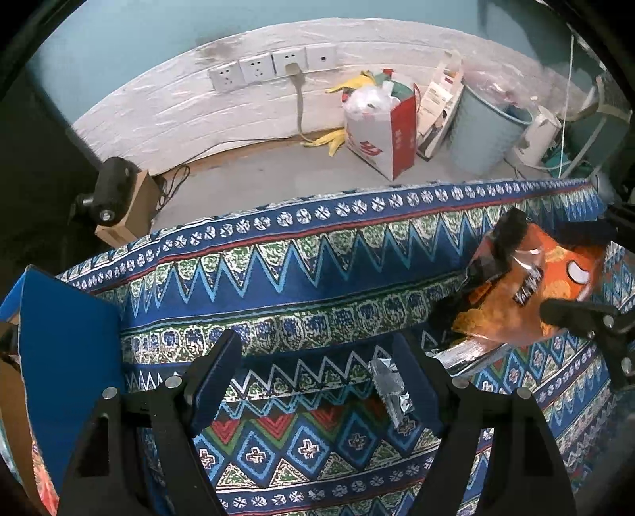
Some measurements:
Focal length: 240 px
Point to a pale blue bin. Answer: <484, 135>
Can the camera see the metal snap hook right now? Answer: Nope
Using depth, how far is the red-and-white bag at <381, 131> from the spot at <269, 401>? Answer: 21.5 in
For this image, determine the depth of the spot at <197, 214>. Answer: 26.4 in
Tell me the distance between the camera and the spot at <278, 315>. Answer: 6.4 in
